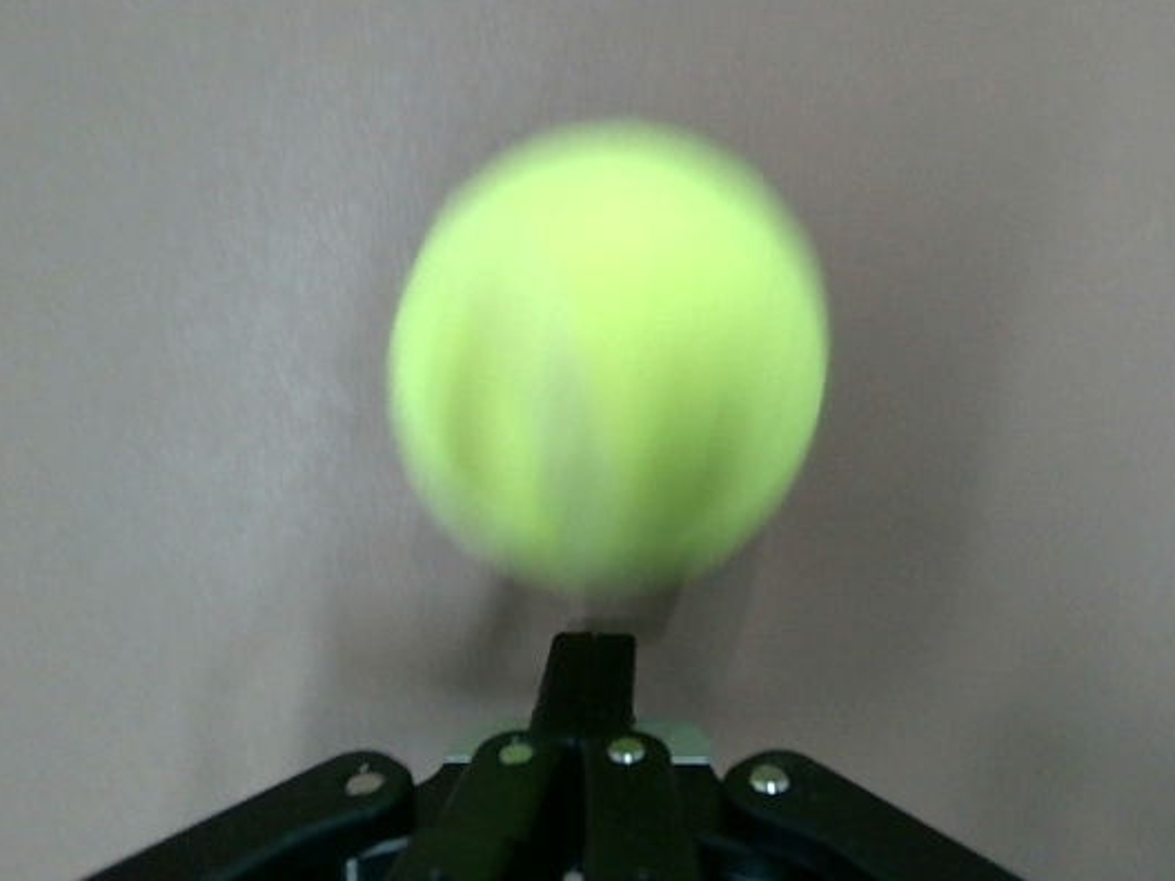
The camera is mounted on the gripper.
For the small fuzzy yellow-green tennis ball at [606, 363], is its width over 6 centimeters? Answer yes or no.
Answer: Yes
